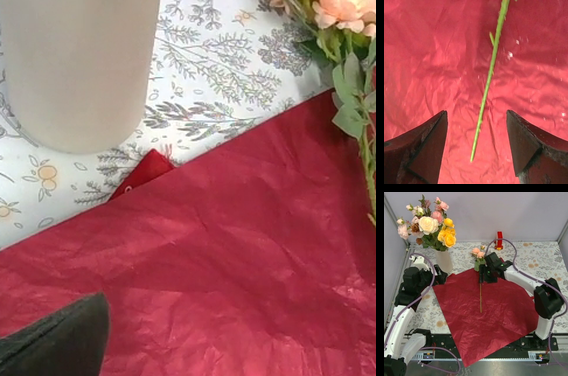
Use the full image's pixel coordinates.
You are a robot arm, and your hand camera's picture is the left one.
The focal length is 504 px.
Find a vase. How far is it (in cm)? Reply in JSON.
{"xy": [80, 52], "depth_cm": 27.2}
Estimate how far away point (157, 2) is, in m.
0.286
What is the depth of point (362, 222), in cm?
44.6
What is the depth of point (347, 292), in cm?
41.9
